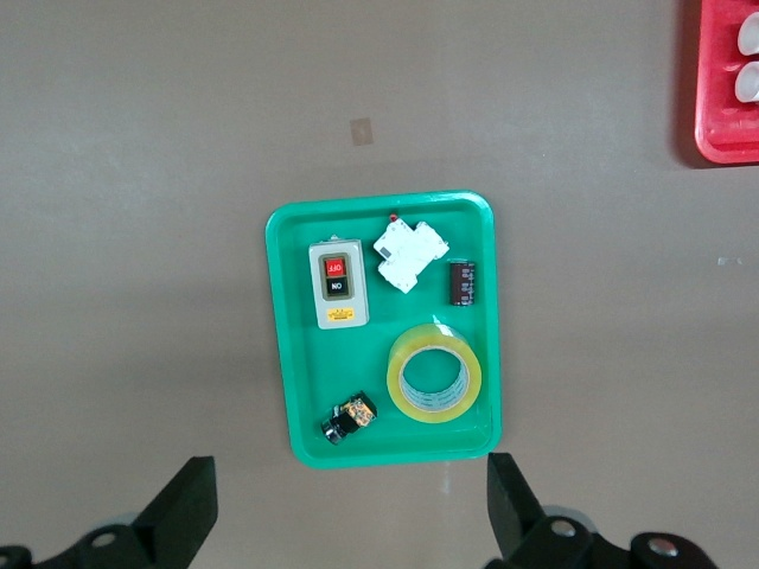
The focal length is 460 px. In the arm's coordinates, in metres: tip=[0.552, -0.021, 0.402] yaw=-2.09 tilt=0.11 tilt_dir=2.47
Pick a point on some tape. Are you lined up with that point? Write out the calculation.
Tape: at (448, 403)
Going straight down, the gripper lands at: (380, 276)
Offset right in the image ≈ 0.082 m
Offset up in the image ≈ -0.149 m
Image right, in the arm's axes = (cos(yaw), sin(yaw)) = (cos(-2.09), sin(-2.09)) = (-0.496, -0.868)
Image up, in the arm's axes = (-sin(yaw), cos(yaw)) = (0.868, -0.496)
Move = offset right × image right + offset up × image up = 0.082 × (-0.496, -0.868) + (-0.149) × (0.868, -0.496) = (-0.170, 0.003) m
Target = tip + move = (0.552, -0.021) + (-0.170, 0.003) = (0.382, -0.018) m
Distance to move = √((-0.170)² + 0.003²) = 0.170 m
Lined up (within 0.02 m)? 0.170 ≥ 0.02, so no
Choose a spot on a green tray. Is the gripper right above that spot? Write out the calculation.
Green tray: at (327, 364)
Going straight down, the gripper lands at: (380, 276)
Offset right in the image ≈ -0.068 m
Offset up in the image ≈ -0.113 m
Image right, in the arm's axes = (cos(yaw), sin(yaw)) = (cos(-2.09), sin(-2.09)) = (-0.496, -0.868)
Image up, in the arm's axes = (-sin(yaw), cos(yaw)) = (0.868, -0.496)
Move = offset right × image right + offset up × image up = -0.068 × (-0.496, -0.868) + (-0.113) × (0.868, -0.496) = (-0.064, 0.115) m
Target = tip + move = (0.552, -0.021) + (-0.064, 0.115) = (0.488, 0.094) m
Distance to move = √((-0.064)² + 0.115²) = 0.132 m
Lined up (within 0.02 m)? 0.132 ≥ 0.02, so no
